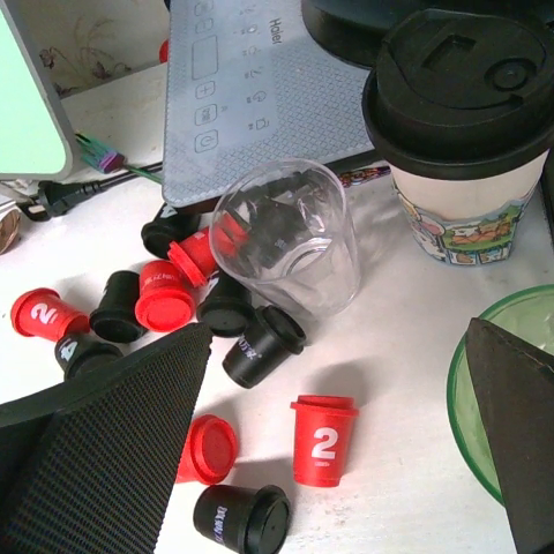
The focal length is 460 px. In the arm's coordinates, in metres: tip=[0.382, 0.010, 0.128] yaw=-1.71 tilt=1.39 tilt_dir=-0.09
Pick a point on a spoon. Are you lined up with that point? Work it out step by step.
Spoon: pixel (5, 233)
Going straight down, the gripper lands at: (385, 412)
Error right in the image ≈ -0.305 m
Error up in the image ≈ 0.156 m
Image right, in the arm's axes = (cos(yaw), sin(yaw)) = (cos(-1.71), sin(-1.71)) = (-0.139, -0.990)
Image up, in the arm's axes = (-sin(yaw), cos(yaw)) = (0.990, -0.139)
Move = error right × image right + error up × image up = -0.305 × (-0.139, -0.990) + 0.156 × (0.990, -0.139) = (0.197, 0.280) m
Goal = tip + move = (0.382, 0.010) + (0.197, 0.280) = (0.579, 0.290) m
Distance to move = √(0.197² + 0.280²) = 0.342 m
Lined up (within 0.02 m)? 0.342 ≥ 0.02, so no
